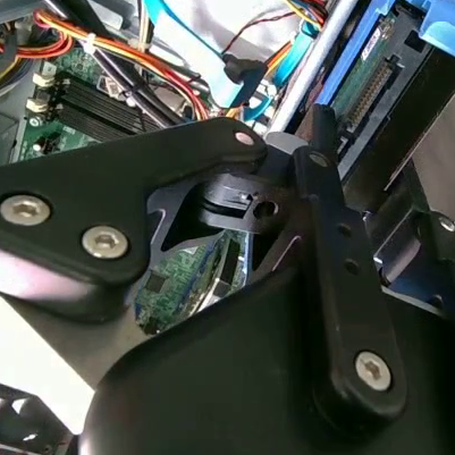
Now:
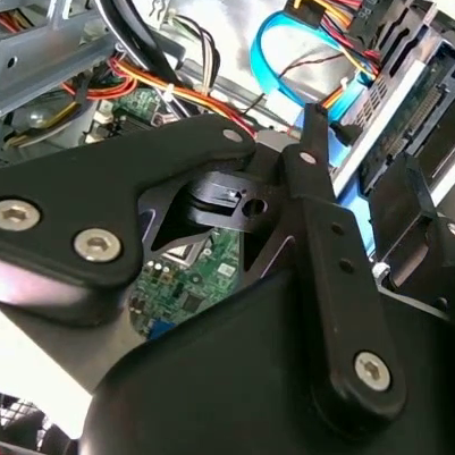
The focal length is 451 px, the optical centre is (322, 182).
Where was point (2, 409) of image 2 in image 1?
out of view
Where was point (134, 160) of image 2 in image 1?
on the gripper
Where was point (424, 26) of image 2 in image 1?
out of view
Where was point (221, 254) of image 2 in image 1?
hidden
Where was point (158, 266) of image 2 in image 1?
hidden
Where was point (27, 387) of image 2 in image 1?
on the gripper
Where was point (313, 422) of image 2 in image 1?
on the gripper
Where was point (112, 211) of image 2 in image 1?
on the gripper
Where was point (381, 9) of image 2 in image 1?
out of view
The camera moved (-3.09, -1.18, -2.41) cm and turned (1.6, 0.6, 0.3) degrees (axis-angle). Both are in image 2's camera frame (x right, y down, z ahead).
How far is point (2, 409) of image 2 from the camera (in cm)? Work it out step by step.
In image 1: out of view, so can't triangulate
Depth ≈ 31.8 cm
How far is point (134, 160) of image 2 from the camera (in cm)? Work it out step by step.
In image 1: it moves with the camera, so can't triangulate
Depth ≈ 8.6 cm
